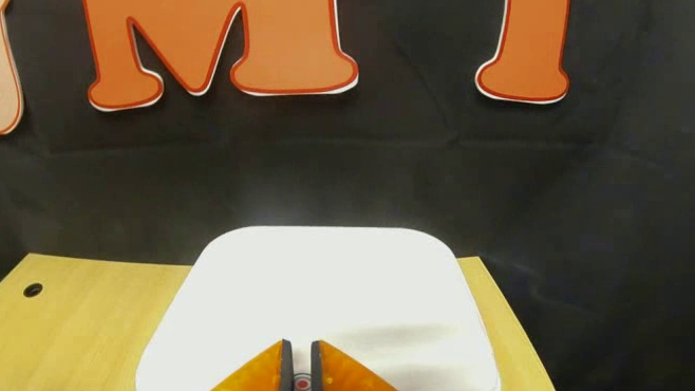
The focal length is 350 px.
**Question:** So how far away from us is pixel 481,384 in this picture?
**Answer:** About 14.2 cm.

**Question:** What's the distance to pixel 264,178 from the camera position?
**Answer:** About 47.3 cm.

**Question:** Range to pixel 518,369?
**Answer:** About 41.8 cm.

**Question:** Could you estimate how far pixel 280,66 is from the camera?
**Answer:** About 35.5 cm.

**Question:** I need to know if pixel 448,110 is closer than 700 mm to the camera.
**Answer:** Yes.

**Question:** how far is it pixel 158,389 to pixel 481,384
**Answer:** About 16.7 cm.

